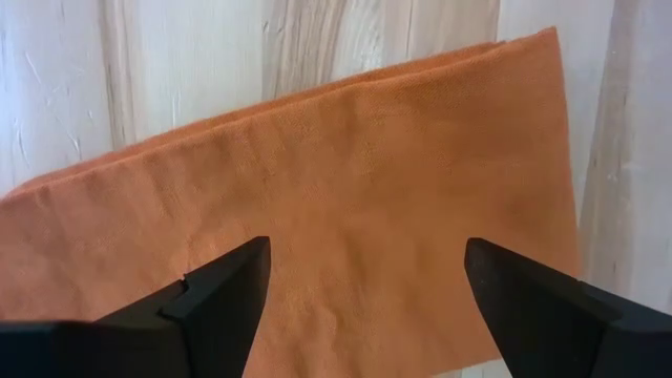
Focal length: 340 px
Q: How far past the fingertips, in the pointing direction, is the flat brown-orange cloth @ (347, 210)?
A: For the fingertips to be even with the flat brown-orange cloth @ (347, 210), the arm must advance 21 millimetres.
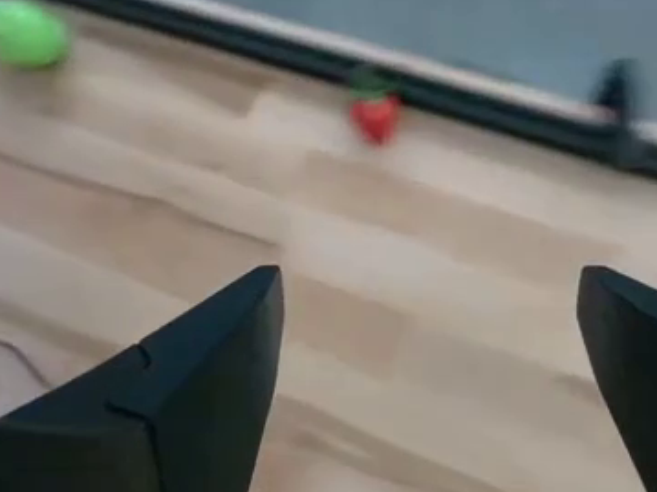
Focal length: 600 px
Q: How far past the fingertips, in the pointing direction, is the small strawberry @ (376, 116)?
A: For the fingertips to be even with the small strawberry @ (376, 116), the arm must advance 301 millimetres.
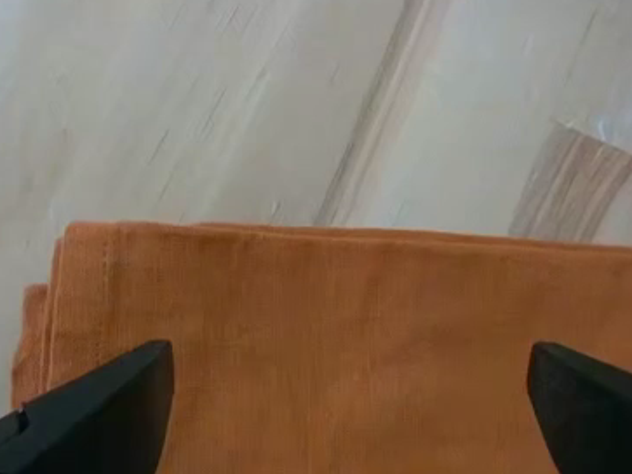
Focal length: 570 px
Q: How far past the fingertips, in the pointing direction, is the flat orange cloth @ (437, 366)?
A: For the fingertips to be even with the flat orange cloth @ (437, 366), the arm must advance 46 millimetres.
